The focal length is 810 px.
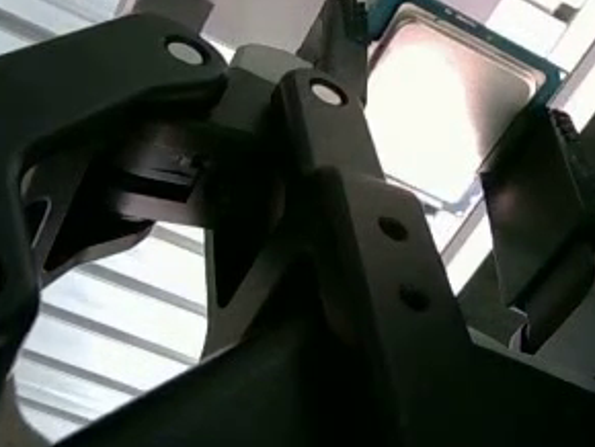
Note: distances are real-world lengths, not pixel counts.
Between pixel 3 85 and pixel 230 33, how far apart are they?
0.907ft

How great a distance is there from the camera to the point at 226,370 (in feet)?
0.248

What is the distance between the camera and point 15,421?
72mm

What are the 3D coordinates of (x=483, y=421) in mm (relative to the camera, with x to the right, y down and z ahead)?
(16, 17, 71)

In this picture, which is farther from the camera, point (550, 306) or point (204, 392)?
point (550, 306)

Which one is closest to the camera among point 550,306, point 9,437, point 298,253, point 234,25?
point 9,437

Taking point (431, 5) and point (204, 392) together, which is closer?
point (204, 392)

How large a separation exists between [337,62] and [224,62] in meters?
0.021

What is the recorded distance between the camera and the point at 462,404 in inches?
2.82

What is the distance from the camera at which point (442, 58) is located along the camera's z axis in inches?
5.46

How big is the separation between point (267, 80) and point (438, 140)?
0.145ft

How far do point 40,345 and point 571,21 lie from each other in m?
0.344

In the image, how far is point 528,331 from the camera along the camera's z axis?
0.420 feet

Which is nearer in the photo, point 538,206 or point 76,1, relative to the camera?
point 538,206

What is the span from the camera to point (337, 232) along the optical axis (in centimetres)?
8.5

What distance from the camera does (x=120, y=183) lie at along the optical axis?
0.352 ft

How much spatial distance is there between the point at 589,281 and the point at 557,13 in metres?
0.257

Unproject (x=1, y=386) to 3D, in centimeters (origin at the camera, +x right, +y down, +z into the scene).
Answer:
(-2.5, 1.3, 7.2)

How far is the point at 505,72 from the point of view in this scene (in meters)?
0.140

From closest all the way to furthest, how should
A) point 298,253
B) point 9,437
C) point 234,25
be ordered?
point 9,437 → point 298,253 → point 234,25

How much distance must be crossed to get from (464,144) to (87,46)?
0.075 meters

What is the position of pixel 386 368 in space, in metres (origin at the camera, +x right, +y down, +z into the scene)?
(0.008, 0.012, 0.071)

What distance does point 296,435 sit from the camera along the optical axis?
0.236 feet
